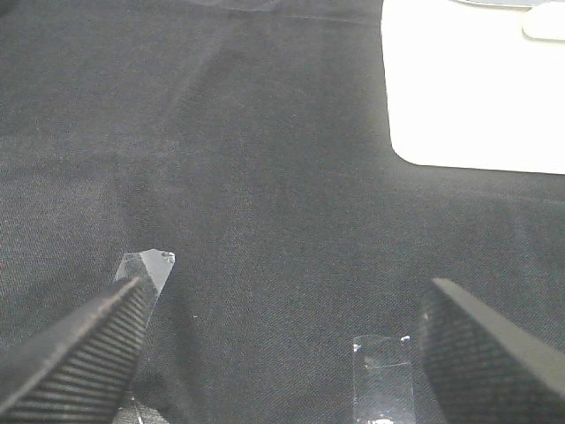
Counting only the direction the gripper points, the black table cloth near x=265, y=158 is ahead of the jaw tips by 381 millimetres.
Measured sideways from the fingers, the position of the black table cloth near x=265, y=158 is 12 millimetres to the left.
